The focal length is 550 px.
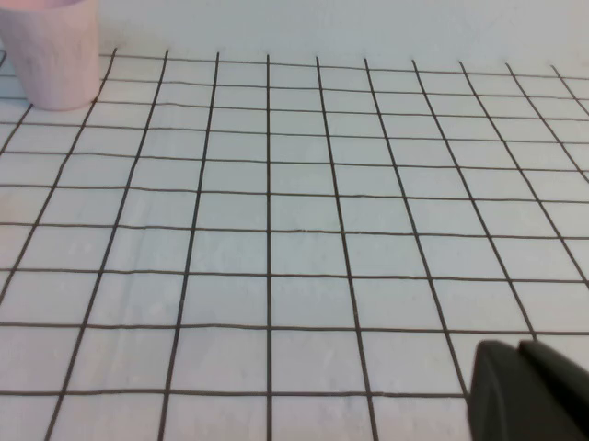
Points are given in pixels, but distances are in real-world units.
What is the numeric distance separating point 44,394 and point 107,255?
9.2cm

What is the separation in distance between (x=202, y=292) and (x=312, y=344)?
0.069 meters

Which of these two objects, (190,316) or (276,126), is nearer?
(190,316)

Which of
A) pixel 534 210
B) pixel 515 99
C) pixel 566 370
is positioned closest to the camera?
pixel 566 370

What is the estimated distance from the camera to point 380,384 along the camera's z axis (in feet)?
0.928

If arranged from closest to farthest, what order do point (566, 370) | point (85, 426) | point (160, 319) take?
point (566, 370), point (85, 426), point (160, 319)

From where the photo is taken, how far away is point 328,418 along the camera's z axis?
267 millimetres

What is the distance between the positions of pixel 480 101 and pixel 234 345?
0.343 meters

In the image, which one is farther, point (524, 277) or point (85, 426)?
point (524, 277)

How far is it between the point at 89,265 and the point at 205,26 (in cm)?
29.5

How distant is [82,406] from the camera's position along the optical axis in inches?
10.26

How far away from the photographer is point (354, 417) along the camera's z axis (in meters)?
0.269

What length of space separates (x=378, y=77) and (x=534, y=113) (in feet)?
0.462

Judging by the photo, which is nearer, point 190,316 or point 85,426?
point 85,426

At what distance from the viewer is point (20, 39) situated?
1.360 feet

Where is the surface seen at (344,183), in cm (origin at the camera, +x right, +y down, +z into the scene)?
(4.2, -3.2, 40.3)

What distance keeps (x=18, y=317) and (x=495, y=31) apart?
0.482 metres

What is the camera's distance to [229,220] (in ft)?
1.190

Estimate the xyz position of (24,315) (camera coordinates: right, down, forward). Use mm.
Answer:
(-138, 47, 296)

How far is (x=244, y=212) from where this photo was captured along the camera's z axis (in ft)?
1.215

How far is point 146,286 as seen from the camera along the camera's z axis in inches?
12.41

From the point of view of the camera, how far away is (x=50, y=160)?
15.65 inches

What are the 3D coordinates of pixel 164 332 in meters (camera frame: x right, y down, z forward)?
(-0.065, 0.056, 0.294)
